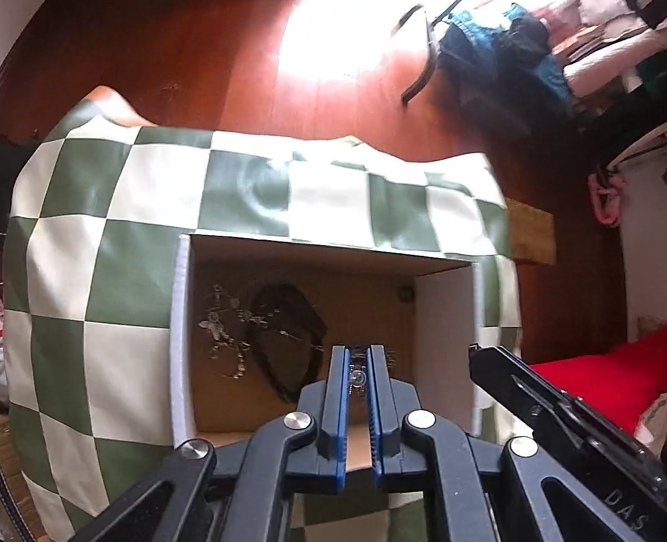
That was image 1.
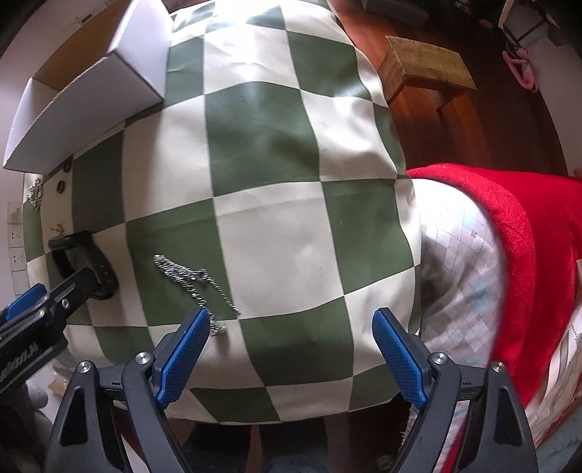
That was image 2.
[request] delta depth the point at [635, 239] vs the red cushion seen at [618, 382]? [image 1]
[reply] My estimate is 29.6 inches.
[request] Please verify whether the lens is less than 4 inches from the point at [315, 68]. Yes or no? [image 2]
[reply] no
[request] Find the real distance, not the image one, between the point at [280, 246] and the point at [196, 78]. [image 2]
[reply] About 5.7 inches, straight-line.
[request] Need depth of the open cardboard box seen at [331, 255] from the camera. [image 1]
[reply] 7.3 inches, roughly.
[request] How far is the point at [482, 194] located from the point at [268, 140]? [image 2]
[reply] About 8.4 inches, straight-line.
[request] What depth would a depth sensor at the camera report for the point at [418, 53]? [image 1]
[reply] 39.5 inches, roughly.
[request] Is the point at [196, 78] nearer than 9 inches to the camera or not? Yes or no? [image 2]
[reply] yes
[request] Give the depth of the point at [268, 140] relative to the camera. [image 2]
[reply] The depth is 5.5 inches.
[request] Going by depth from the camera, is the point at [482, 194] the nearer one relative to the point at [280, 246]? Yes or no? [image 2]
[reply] no
